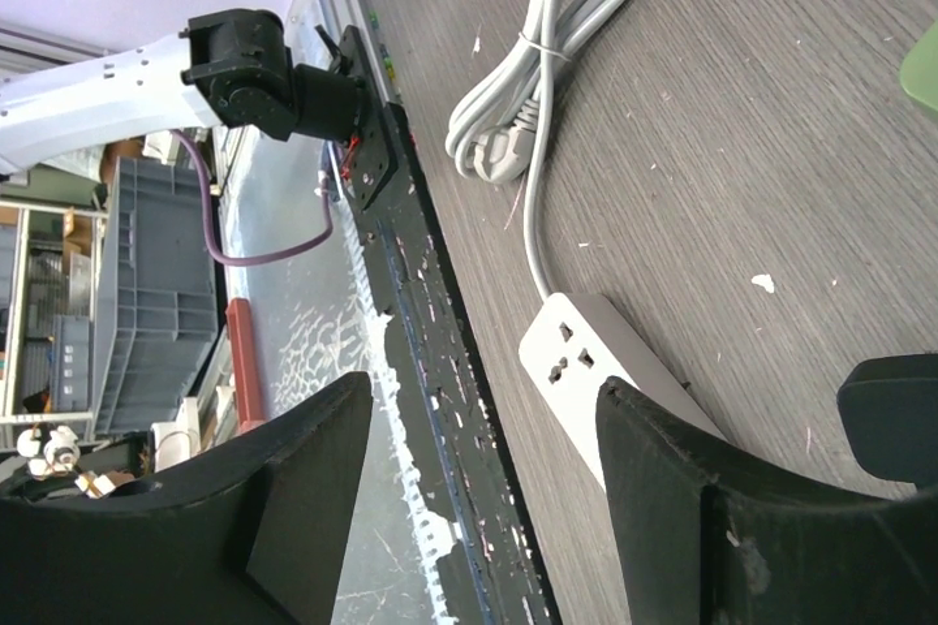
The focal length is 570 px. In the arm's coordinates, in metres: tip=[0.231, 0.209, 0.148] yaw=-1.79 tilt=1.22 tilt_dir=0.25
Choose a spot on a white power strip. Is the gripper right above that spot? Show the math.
White power strip: at (584, 345)
Spot straight below the gripper: (739, 386)
Error right in the image: about -0.061 m
Error up in the image: about 0.019 m
Image right, in the arm's axes = (cos(yaw), sin(yaw)) = (cos(-1.79), sin(-1.79)) = (-0.217, -0.976)
Image up, in the arm's axes = (-sin(yaw), cos(yaw)) = (0.976, -0.217)
Move = error right * image right + error up * image up = -0.061 * (-0.217, -0.976) + 0.019 * (0.976, -0.217) = (0.032, 0.055) m
Target = tip + move = (0.231, 0.209) + (0.032, 0.055) = (0.263, 0.264) m
Distance to move = sqrt(0.032^2 + 0.055^2) = 0.064 m
Lined up (within 0.02 m)? 0.064 >= 0.02, so no
